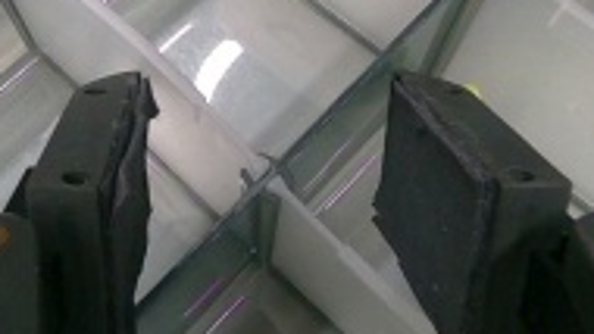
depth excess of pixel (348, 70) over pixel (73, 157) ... 2.9 inches
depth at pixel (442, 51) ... 5.0 inches
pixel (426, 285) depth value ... 3.2 inches
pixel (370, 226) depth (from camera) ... 5.0 inches
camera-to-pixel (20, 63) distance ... 5.3 inches
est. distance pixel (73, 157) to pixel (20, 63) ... 3.1 inches
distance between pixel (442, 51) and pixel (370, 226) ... 1.4 inches
